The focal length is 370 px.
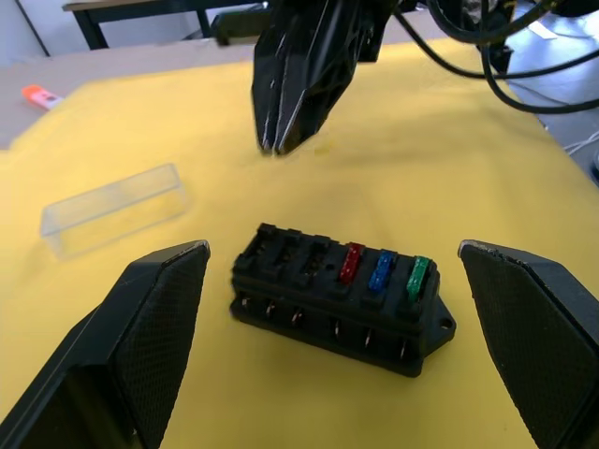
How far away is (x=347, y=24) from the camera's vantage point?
0.410 feet

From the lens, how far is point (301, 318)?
6.48 inches

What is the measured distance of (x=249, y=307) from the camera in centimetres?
17.4

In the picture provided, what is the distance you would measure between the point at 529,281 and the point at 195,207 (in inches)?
8.37

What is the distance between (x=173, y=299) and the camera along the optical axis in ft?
0.253

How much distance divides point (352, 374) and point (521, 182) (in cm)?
15.8

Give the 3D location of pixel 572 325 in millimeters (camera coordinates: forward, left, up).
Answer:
(62, -47, -18)

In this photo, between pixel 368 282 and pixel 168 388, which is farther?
pixel 368 282

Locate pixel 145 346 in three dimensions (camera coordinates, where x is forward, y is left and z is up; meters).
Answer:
(0.065, 0.027, -0.023)

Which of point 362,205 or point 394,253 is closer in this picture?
point 394,253

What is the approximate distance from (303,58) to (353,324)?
103 millimetres

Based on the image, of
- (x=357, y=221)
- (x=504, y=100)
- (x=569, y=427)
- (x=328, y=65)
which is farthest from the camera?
(x=504, y=100)

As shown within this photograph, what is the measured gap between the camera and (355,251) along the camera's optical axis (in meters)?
0.160

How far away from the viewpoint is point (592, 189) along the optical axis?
208mm

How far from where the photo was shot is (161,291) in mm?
71

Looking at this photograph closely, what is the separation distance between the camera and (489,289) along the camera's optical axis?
8.7 cm

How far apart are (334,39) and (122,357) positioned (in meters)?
0.111

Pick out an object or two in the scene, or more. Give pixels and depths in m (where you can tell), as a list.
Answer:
- black fuse box (342, 294): 0.149 m
- clear cover (110, 208)
